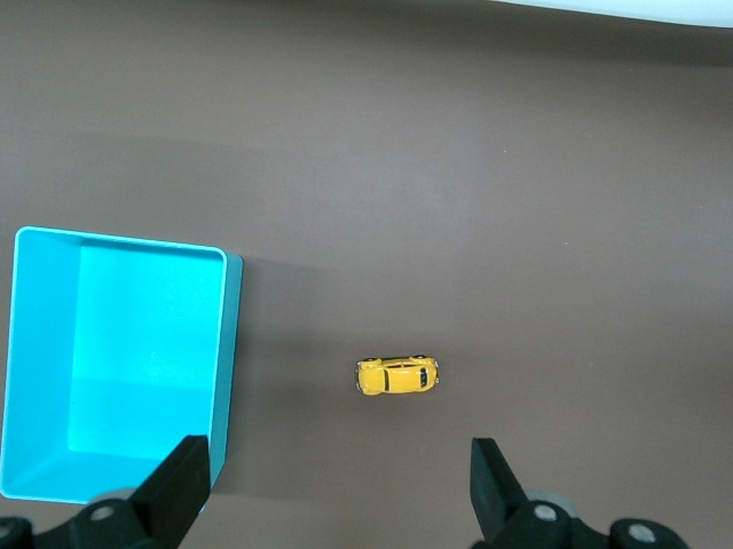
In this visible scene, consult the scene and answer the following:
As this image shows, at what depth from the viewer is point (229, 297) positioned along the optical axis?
0.548m

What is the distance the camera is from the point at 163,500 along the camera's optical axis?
11.7 centimetres

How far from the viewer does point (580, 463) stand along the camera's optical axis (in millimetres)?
627

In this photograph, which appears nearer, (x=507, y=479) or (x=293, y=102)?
(x=507, y=479)

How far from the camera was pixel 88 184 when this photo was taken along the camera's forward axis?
1.972 feet

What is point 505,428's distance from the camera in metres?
0.624

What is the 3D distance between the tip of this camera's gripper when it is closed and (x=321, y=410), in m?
0.476

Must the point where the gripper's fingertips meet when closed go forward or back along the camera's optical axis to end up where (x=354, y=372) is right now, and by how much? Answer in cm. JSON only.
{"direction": "forward", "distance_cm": 45.4}

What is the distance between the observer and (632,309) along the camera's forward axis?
61.5cm

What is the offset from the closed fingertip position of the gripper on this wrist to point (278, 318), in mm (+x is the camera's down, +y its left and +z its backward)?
(-8, 115, -449)

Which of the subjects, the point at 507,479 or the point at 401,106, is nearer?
the point at 507,479

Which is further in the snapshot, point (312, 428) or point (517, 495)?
point (312, 428)

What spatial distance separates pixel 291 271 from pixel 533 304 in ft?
1.106

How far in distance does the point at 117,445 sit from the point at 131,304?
20.0cm

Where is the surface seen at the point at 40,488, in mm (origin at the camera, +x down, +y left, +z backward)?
(255, 400, -535)

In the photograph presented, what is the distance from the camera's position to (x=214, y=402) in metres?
0.526

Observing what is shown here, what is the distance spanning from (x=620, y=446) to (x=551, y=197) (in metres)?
0.368

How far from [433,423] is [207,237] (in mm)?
406

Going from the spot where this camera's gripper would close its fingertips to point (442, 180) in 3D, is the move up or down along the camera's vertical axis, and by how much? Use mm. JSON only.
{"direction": "up", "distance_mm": 198}

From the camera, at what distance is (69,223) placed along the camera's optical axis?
23.76 inches

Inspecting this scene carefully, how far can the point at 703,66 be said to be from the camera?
1.958 feet

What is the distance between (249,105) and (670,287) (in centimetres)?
63.3

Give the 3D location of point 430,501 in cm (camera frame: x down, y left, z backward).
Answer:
(31.7, -8.6, -63.0)

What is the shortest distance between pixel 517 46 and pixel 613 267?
1.080ft

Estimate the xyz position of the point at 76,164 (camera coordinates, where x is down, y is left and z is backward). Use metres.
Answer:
(-0.157, 0.401, -0.599)
